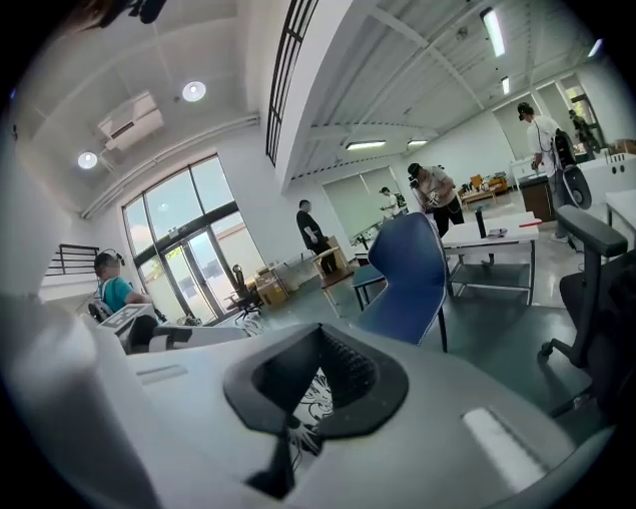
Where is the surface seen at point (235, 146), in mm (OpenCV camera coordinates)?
(-2262, -2932, 3321)

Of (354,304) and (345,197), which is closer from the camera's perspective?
(354,304)

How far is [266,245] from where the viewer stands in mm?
3605

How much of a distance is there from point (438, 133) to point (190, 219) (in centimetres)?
730.4

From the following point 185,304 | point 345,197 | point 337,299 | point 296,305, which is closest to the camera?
point 337,299

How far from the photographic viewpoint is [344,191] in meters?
4.348

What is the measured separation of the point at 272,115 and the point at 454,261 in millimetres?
3858

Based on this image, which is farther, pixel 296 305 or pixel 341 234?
pixel 341 234

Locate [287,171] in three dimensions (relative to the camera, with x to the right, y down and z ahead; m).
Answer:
(-0.596, -1.622, 2.722)

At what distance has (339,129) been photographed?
2.202 meters

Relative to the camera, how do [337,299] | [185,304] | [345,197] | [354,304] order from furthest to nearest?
[345,197]
[185,304]
[337,299]
[354,304]

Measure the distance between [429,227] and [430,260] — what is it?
14.5 cm

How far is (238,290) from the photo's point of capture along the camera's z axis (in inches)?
114.13

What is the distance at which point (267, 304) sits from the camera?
2878 mm

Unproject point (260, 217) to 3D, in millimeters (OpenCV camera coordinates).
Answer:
(-1422, -906, 3579)

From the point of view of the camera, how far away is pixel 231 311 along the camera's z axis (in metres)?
3.402

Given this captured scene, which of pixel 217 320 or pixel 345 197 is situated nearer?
pixel 217 320

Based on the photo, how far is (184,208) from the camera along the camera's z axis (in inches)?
123.19

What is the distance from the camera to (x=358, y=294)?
1.213m

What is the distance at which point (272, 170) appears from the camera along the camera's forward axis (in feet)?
11.967

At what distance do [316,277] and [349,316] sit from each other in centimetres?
208.5

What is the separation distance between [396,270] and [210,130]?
4831 mm

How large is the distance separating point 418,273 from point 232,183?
426.4cm
